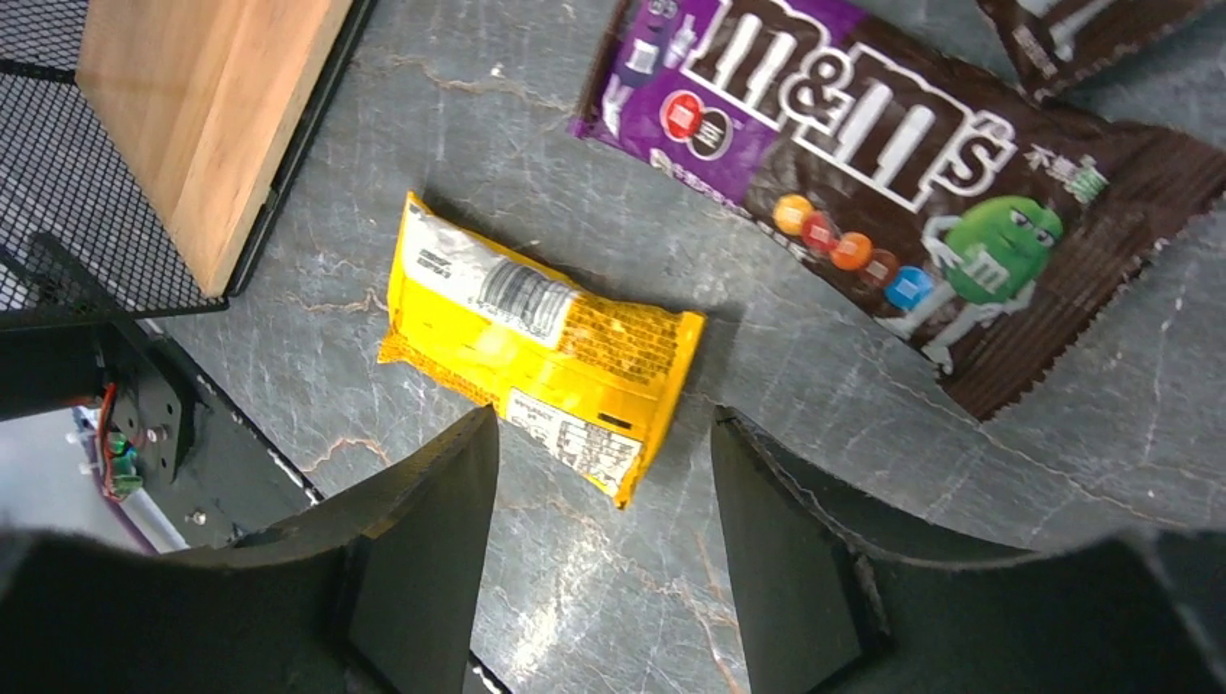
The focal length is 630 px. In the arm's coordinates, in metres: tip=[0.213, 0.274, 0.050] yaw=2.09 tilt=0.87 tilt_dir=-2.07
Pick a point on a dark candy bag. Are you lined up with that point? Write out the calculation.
Dark candy bag: at (976, 208)
Going straight down, the gripper lands at: (656, 395)
Error right in the image ≈ 0.073 m
Error up in the image ≈ 0.048 m
Image right, in the arm's axes = (cos(yaw), sin(yaw)) = (cos(2.09), sin(2.09)) = (-0.496, 0.868)
Image up, in the arm's axes = (-sin(yaw), cos(yaw)) = (-0.868, -0.496)
Move = error right · image right + error up · image up = 0.073 · (-0.496, 0.868) + 0.048 · (-0.868, -0.496) = (-0.078, 0.040) m
New position = tip + move = (0.213, 0.274) + (-0.078, 0.040) = (0.135, 0.314) m
Distance to move = √((-0.078)² + 0.040²) = 0.088 m
Lined up (within 0.02 m)? 0.088 ≥ 0.02, so no
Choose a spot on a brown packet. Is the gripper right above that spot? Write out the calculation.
Brown packet: at (1066, 36)
Going straight down, the gripper lands at: (656, 395)
Error right in the image ≈ 0.085 m
Error up in the image ≈ 0.080 m
Image right, in the arm's axes = (cos(yaw), sin(yaw)) = (cos(2.09), sin(2.09)) = (-0.496, 0.868)
Image up, in the arm's axes = (-sin(yaw), cos(yaw)) = (-0.868, -0.496)
Move = error right · image right + error up · image up = 0.085 · (-0.496, 0.868) + 0.080 · (-0.868, -0.496) = (-0.112, 0.034) m
New position = tip + move = (0.213, 0.274) + (-0.112, 0.034) = (0.101, 0.308) m
Distance to move = √((-0.112)² + 0.034²) = 0.117 m
Lined up (within 0.02 m)? 0.117 ≥ 0.02, so no
